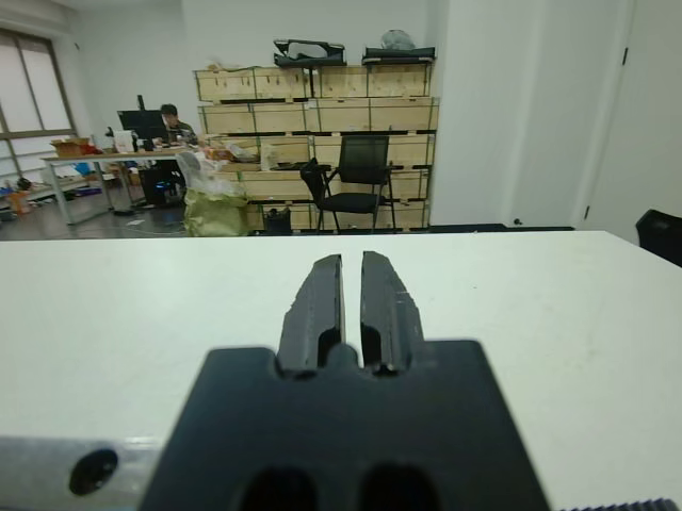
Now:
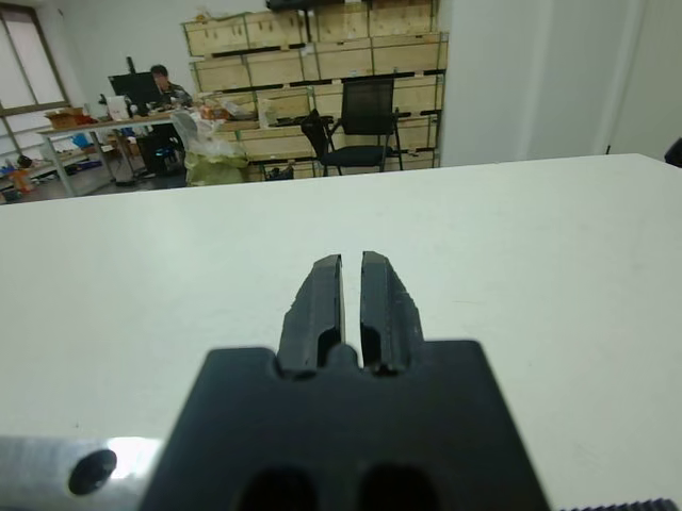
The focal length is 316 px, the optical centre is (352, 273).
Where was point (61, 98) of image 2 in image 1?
[68, 126]
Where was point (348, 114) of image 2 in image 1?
[346, 164]
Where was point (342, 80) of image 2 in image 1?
[341, 133]
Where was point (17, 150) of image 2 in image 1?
[18, 172]
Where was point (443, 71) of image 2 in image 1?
[434, 132]
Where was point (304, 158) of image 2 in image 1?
[301, 200]
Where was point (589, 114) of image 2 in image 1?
[569, 177]
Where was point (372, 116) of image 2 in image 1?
[367, 167]
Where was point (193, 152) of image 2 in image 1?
[194, 190]
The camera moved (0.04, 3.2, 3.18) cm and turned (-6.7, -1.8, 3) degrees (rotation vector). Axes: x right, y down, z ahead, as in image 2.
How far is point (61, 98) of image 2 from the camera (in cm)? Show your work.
Match in image 1: (68, 126)
Lens distortion: too large to triangulate
Depth by eye ≈ 398.4 cm
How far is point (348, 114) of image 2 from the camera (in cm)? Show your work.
Match in image 1: (346, 164)
Lens distortion: small
With the camera's turn undone = (346, 164) rotated by (6.7, 1.8, -3) degrees = (349, 121)
Parallax in y = 121 - 114 = 7 px, too small to triangulate
Depth by eye ≈ 225.1 cm
